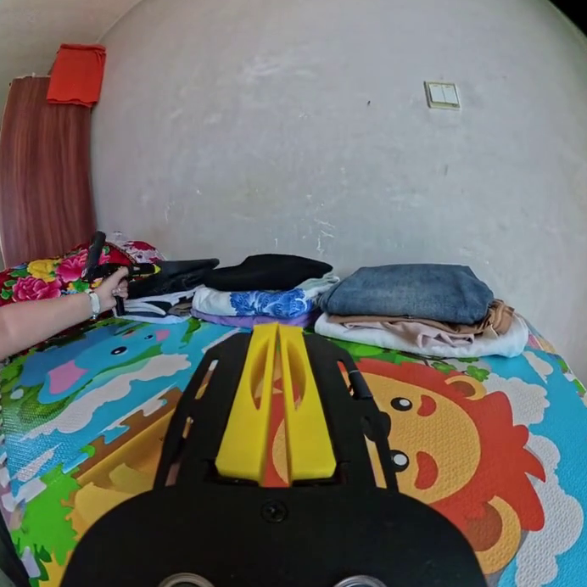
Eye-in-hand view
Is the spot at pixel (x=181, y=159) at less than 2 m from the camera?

Yes.

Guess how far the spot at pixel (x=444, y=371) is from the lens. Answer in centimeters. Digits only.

43.9

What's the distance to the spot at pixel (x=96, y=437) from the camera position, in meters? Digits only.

0.270

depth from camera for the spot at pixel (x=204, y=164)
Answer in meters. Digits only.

1.120

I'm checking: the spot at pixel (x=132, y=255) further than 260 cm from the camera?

No.

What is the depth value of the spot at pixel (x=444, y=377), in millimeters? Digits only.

416

